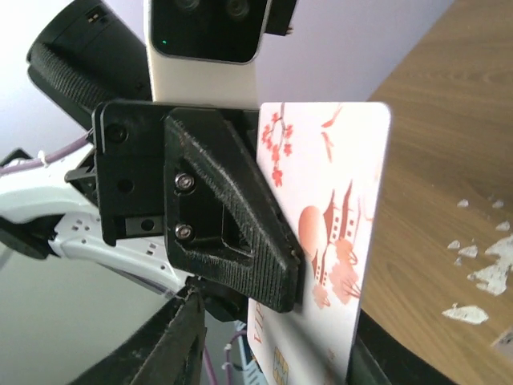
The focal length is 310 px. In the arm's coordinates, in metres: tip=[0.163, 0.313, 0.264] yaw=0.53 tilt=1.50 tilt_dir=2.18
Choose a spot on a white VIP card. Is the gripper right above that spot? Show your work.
White VIP card: at (321, 151)
Going straight down, the gripper lands at: (259, 301)
Gap right in the image ≈ 0.046 m
Gap up in the image ≈ -0.001 m
Image right, in the arm's axes = (cos(yaw), sin(yaw)) = (cos(0.53), sin(0.53)) = (0.863, 0.506)
Image up, in the arm's axes = (-sin(yaw), cos(yaw)) = (-0.506, 0.863)
Move = gap right · image right + gap up · image up = 0.046 · (0.863, 0.506) + (-0.001) · (-0.506, 0.863) = (0.040, 0.022) m
Target = tip + move = (0.163, 0.313) + (0.040, 0.022) = (0.203, 0.335) m
Length of the move = √(0.040² + 0.022²) = 0.046 m
Lined up (within 0.02 m)? 0.046 ≥ 0.02, so no
